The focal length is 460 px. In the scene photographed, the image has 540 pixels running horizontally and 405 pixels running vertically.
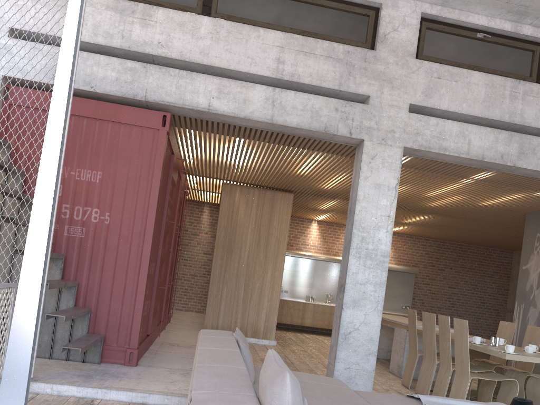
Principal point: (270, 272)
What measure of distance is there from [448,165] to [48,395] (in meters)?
5.70

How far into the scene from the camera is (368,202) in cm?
583

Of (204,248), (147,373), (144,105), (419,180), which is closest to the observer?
(147,373)

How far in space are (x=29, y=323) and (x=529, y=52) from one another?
702cm

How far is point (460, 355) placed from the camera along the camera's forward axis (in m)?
5.57

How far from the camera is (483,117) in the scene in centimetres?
604

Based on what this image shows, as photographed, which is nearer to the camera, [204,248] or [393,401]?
[393,401]

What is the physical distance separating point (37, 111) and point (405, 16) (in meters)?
4.69

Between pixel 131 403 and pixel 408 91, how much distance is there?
4931 millimetres

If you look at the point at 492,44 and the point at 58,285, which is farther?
the point at 492,44

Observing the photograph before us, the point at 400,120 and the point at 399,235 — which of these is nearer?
the point at 400,120

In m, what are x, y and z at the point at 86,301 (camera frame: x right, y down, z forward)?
(-2.19, 0.35, 5.51)

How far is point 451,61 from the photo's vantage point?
604 cm

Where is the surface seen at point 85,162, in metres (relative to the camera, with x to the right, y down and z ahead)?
(-2.20, -1.31, 5.50)

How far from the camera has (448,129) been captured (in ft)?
19.6

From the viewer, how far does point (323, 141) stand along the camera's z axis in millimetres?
6103

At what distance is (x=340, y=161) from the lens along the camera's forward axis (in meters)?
7.03

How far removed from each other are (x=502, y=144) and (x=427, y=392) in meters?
3.45

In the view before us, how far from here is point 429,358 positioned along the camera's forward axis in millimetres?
6520

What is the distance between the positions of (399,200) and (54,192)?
829 centimetres

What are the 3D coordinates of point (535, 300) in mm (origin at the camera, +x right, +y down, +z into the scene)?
(4759, 504, 8288)

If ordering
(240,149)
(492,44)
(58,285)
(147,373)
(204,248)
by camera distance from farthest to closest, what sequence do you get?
(204,248), (240,149), (492,44), (147,373), (58,285)

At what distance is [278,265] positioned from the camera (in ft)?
31.6
